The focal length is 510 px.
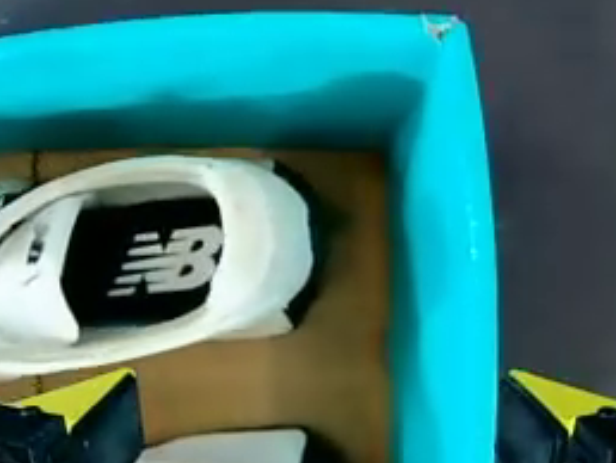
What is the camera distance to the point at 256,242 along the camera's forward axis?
6.33 inches

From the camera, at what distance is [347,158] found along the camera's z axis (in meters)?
0.28

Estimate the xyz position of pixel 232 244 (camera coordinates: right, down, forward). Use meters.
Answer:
(-0.024, 0.004, 0.160)

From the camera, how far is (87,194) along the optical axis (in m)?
0.19

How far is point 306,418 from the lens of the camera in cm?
27.0

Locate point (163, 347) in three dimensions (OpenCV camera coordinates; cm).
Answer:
(-5.5, 4.5, 18.4)

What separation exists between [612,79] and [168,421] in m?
0.36

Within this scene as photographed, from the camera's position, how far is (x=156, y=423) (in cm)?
26.9

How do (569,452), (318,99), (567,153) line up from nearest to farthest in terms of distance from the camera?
1. (569,452)
2. (318,99)
3. (567,153)

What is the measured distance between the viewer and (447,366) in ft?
0.55

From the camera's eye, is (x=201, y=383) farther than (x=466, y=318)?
Yes

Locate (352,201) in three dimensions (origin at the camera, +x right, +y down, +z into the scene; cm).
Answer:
(2.4, -1.6, 27.8)

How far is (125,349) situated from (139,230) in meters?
0.07

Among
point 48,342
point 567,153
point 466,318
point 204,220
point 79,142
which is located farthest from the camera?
point 567,153

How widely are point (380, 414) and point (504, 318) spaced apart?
91mm

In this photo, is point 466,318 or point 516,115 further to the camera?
point 516,115

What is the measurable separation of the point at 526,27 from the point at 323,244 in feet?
0.64

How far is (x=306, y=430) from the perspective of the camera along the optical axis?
26.9cm

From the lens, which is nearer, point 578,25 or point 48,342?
point 48,342

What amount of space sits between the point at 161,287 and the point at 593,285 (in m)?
0.25

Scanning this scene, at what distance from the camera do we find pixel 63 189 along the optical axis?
0.604 feet

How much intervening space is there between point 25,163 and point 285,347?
193mm

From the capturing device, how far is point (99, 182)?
0.626 ft
